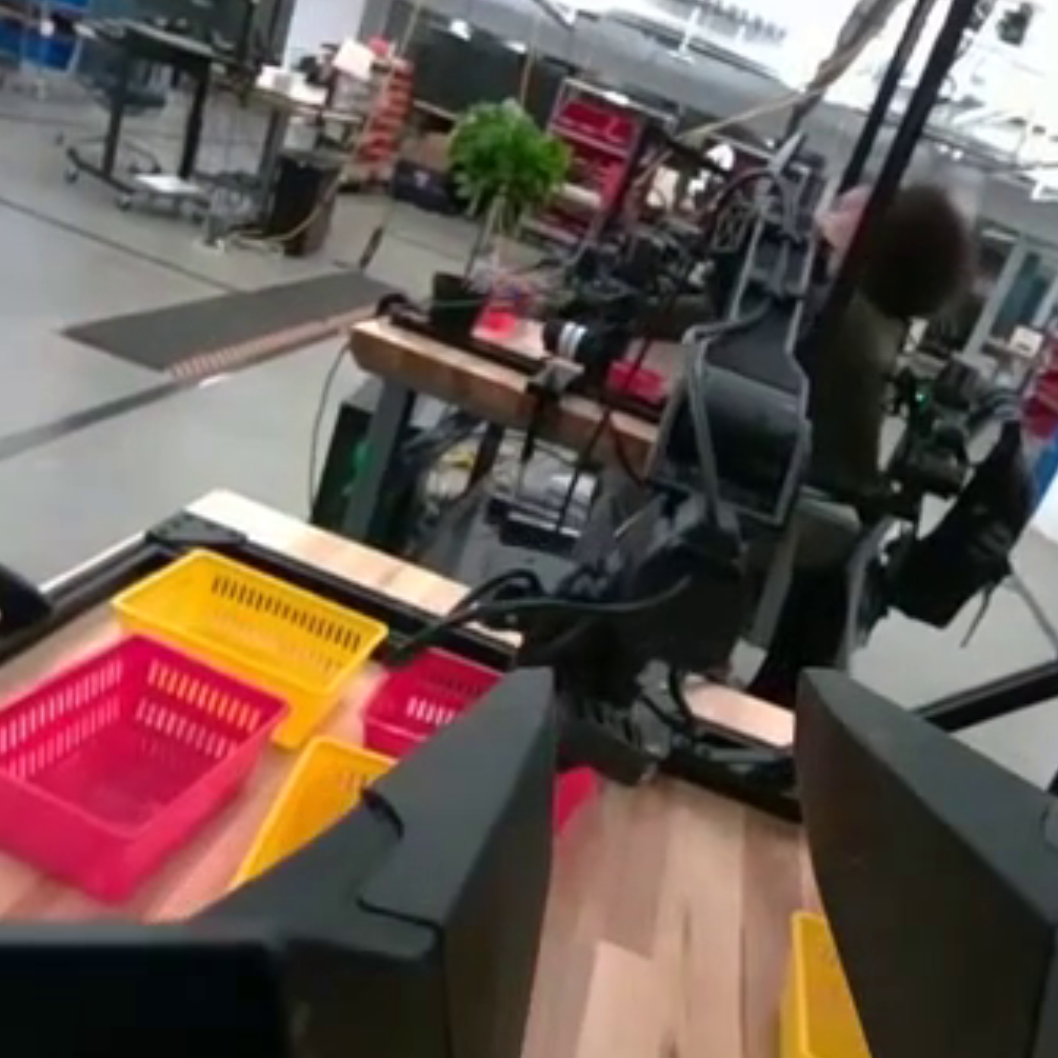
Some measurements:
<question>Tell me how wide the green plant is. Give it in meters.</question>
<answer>About 0.221 m.</answer>
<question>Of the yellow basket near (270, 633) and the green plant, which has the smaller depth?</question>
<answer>The yellow basket is nearer.</answer>
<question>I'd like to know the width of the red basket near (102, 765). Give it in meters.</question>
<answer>I'd say 0.150 m.</answer>
